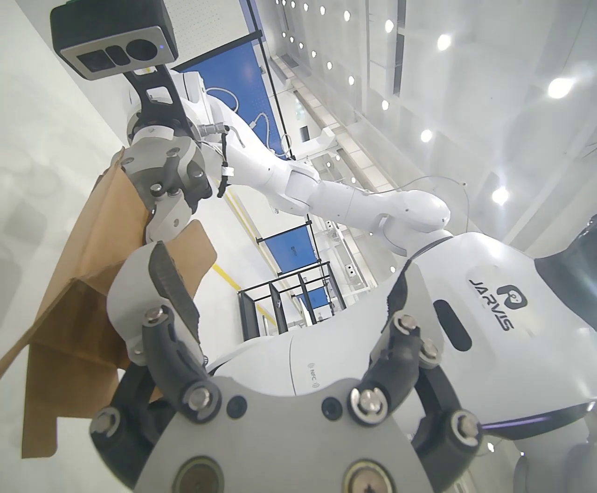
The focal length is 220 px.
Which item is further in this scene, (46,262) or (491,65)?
(491,65)

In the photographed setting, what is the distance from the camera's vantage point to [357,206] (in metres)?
0.48

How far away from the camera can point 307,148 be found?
601.5 cm

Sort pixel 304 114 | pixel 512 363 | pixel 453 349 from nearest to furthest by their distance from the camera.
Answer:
pixel 512 363 → pixel 453 349 → pixel 304 114

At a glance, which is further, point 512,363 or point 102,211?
point 512,363

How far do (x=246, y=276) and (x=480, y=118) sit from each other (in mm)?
3962

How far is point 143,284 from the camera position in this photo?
86mm

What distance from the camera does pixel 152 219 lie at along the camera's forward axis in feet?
0.48

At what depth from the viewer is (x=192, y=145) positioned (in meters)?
0.19

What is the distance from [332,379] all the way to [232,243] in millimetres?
2779

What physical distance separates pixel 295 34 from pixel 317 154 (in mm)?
3292

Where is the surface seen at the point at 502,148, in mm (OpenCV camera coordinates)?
(2945, -1390, 2815)

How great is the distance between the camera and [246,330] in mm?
2315

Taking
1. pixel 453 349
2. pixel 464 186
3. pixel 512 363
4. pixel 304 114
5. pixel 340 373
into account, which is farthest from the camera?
pixel 304 114

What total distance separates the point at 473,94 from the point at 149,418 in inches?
176.32

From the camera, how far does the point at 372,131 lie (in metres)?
4.99

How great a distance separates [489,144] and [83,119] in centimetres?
433.3

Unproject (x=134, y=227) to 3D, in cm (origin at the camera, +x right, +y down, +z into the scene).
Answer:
(-9.2, -1.4, 13.4)

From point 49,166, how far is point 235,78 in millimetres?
2747

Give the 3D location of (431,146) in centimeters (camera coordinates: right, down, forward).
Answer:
(265.0, -187.8, 391.1)

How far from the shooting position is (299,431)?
5.2 cm

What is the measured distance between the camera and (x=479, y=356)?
0.26 metres
